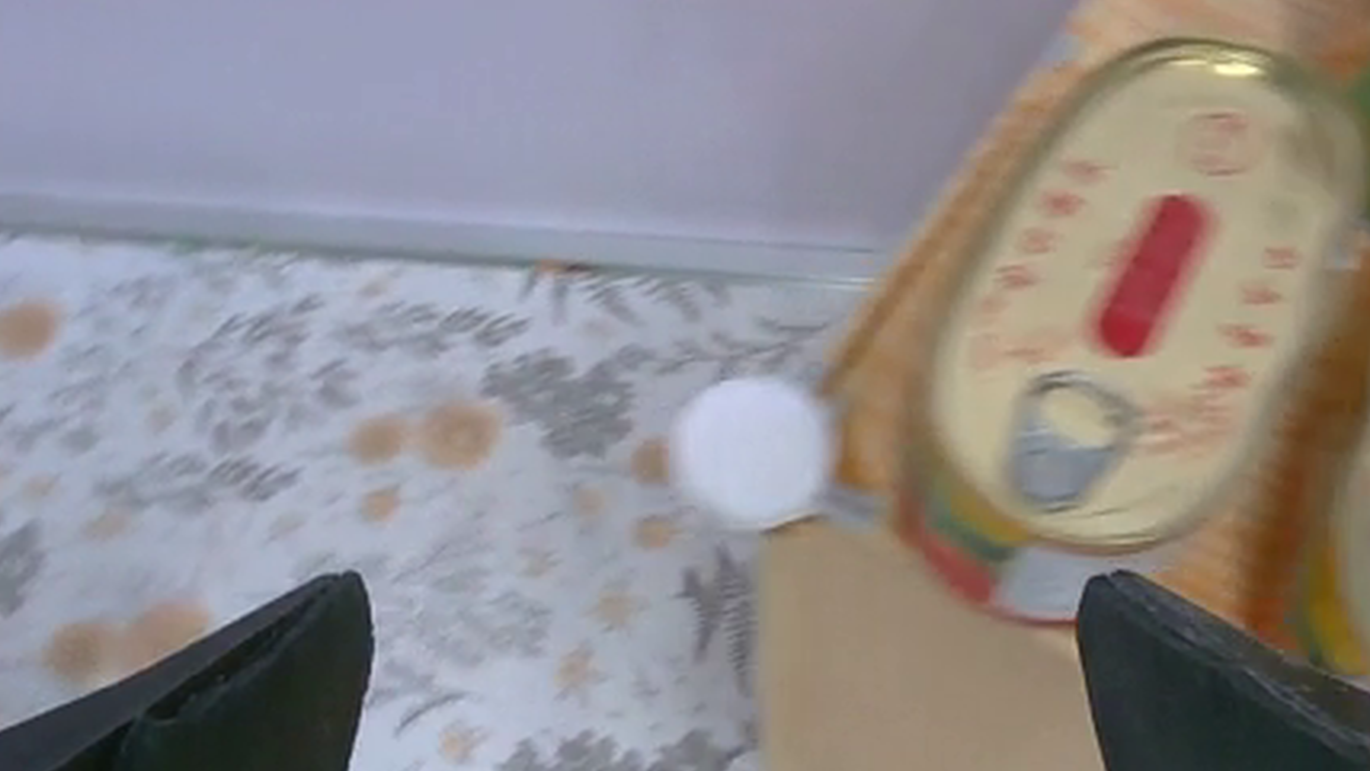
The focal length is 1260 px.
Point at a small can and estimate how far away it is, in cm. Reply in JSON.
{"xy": [1128, 321], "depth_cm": 25.8}
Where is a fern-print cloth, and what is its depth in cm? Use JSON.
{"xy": [84, 449], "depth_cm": 64.6}
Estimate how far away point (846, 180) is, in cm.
65.6
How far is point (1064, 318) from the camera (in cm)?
25.7
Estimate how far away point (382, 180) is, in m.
0.69
